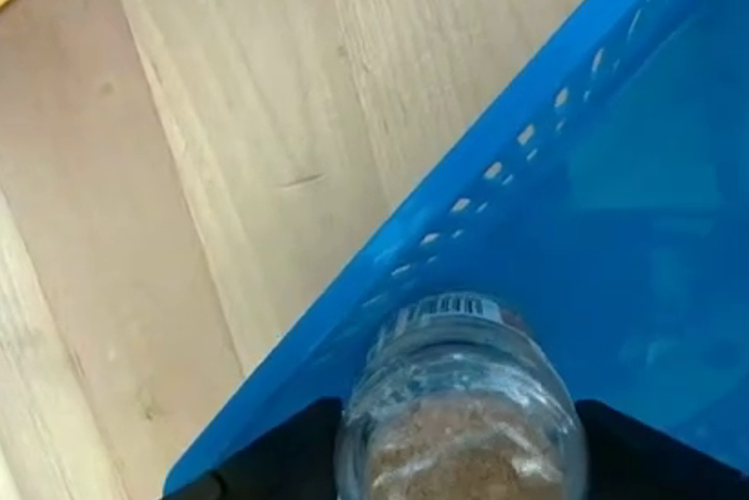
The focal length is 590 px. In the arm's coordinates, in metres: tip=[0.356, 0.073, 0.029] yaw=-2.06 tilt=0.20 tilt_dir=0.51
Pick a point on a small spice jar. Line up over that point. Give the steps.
Small spice jar: at (461, 442)
Going straight down, the gripper lands at: (455, 424)
Offset right in the image ≈ 0.003 m
Offset up in the image ≈ 0.009 m, after correcting for the viewing angle (in raw pixels, the point is below the landing spot)
Image right, in the arm's axes = (cos(yaw), sin(yaw)) = (cos(-2.06), sin(-2.06)) = (-0.470, -0.883)
Image up, in the arm's axes = (-sin(yaw), cos(yaw)) = (0.883, -0.470)
Move = offset right × image right + offset up × image up = 0.003 × (-0.470, -0.883) + 0.009 × (0.883, -0.470) = (0.007, -0.007) m
New position = tip + move = (0.356, 0.073) + (0.007, -0.007) = (0.363, 0.066) m
Length of the move = √(0.007² + (-0.007)²) = 0.010 m
Lined up already (within 0.02 m)? 0.010 < 0.02, so yes
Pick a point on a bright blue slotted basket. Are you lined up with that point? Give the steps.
Bright blue slotted basket: at (706, 188)
Going straight down, the gripper lands at: (455, 424)
Offset right in the image ≈ 0.048 m
Offset up in the image ≈ 0.041 m
Image right, in the arm's axes = (cos(yaw), sin(yaw)) = (cos(-2.06), sin(-2.06)) = (-0.470, -0.883)
Image up, in the arm's axes = (-sin(yaw), cos(yaw)) = (0.883, -0.470)
Move = offset right × image right + offset up × image up = 0.048 × (-0.470, -0.883) + 0.041 × (0.883, -0.470) = (0.014, -0.062) m
New position = tip + move = (0.356, 0.073) + (0.014, -0.062) = (0.370, 0.011) m
Length of the move = √(0.014² + (-0.062)²) = 0.064 m
Lined up (within 0.02 m)? 0.064 ≥ 0.02, so no
